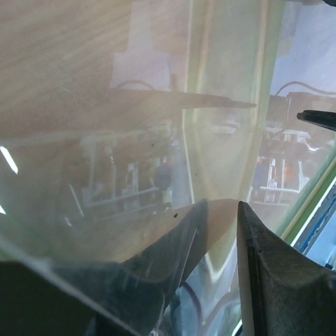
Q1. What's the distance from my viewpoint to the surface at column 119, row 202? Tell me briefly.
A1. It's about 128 mm away.

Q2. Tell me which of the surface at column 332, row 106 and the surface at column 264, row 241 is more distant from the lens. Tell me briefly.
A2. The surface at column 332, row 106 is the farther one.

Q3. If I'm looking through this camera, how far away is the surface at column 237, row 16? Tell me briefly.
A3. 131 mm.

